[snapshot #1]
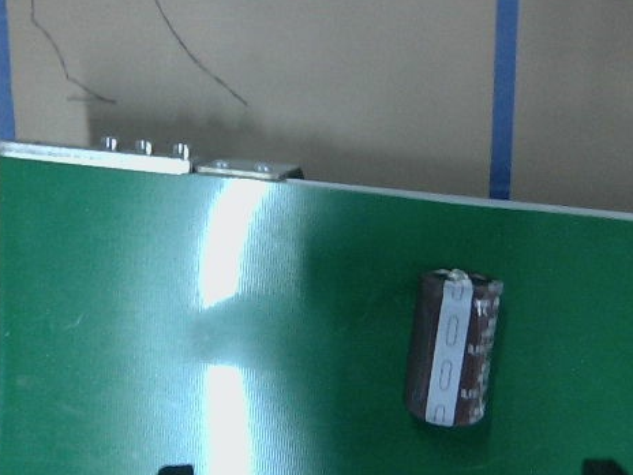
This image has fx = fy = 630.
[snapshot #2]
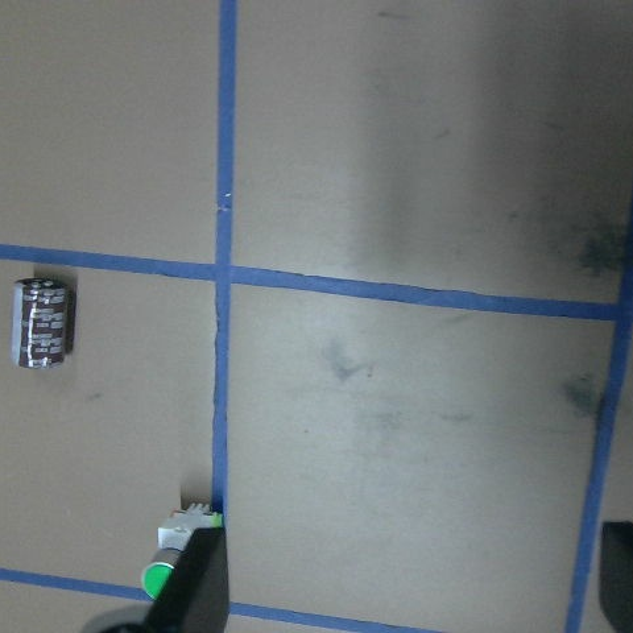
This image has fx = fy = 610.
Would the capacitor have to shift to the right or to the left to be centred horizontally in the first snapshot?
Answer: left
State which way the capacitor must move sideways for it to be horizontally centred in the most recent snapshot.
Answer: right
